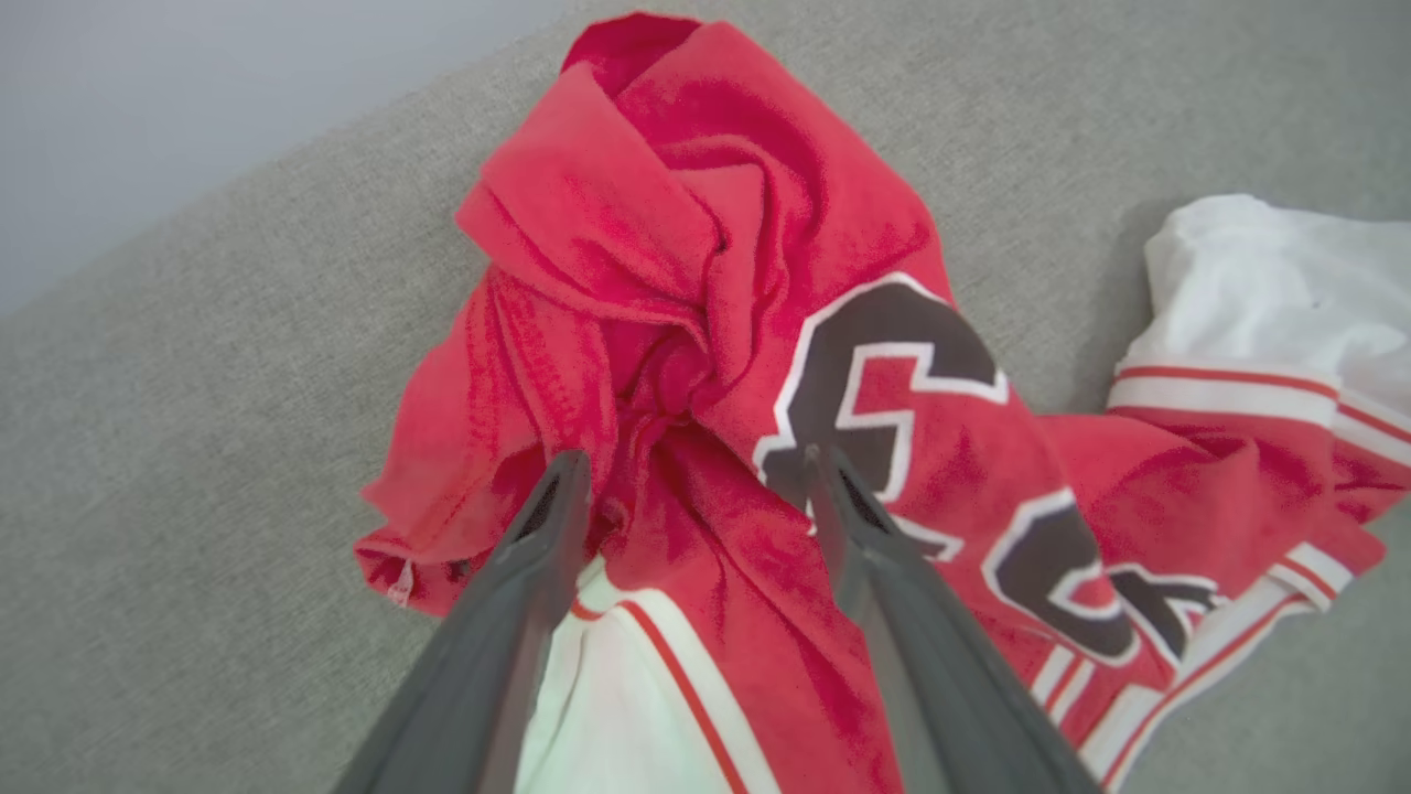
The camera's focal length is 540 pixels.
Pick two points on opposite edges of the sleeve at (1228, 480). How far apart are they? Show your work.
Physical size: about 17.3 cm
Opposite edges: (1228, 196), (1228, 671)
Apparent size = 671 - 196 = 475 px
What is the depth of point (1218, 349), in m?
0.164
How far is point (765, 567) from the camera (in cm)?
14.5
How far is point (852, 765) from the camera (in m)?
0.148
